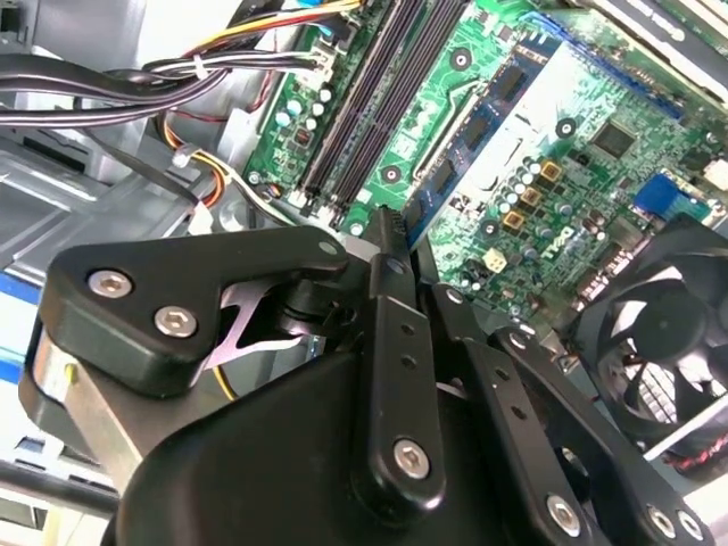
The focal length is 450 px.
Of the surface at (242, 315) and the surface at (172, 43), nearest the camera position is the surface at (242, 315).
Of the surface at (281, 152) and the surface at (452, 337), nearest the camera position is the surface at (452, 337).
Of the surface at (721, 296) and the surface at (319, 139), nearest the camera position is the surface at (721, 296).
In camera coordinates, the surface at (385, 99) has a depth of 0.252 meters.
